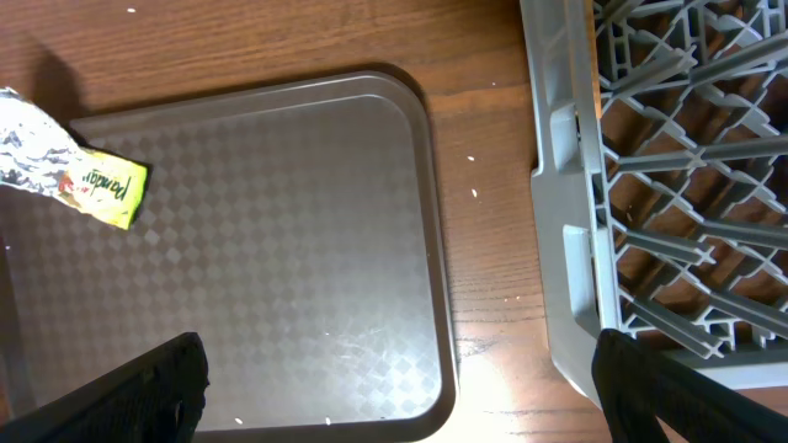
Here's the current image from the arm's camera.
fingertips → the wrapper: 358mm
